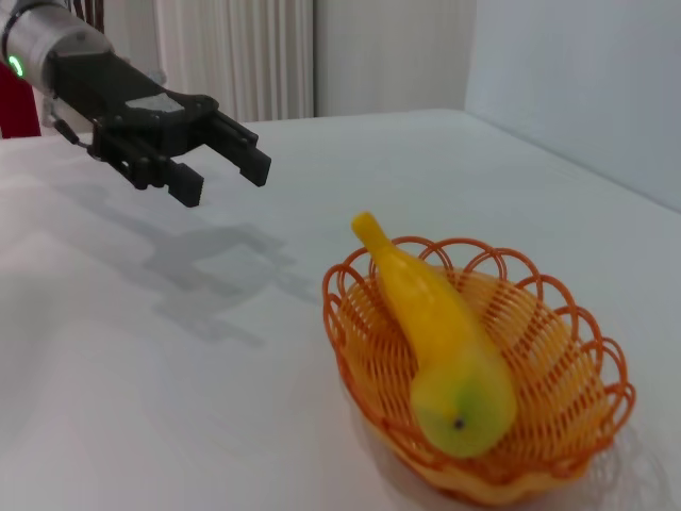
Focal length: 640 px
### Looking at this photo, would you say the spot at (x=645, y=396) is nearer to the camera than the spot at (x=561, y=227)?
Yes.

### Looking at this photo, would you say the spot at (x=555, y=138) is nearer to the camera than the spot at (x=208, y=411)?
No.

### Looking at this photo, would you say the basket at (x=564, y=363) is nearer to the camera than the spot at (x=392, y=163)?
Yes.

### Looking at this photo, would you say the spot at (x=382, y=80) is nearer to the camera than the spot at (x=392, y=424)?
No.

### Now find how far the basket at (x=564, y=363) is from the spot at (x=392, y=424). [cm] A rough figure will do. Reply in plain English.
Just about 10 cm.

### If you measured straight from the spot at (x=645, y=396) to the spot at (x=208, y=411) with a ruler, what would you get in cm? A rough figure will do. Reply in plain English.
~22 cm

